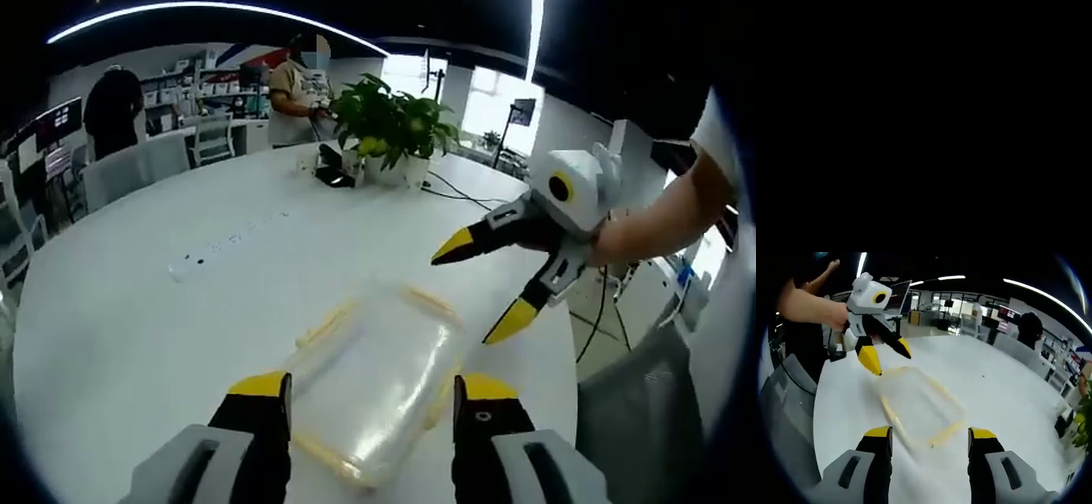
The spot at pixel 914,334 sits 3465mm from the camera.
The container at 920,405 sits 264mm from the camera.
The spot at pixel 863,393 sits 270mm from the camera.
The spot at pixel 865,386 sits 294mm from the camera.
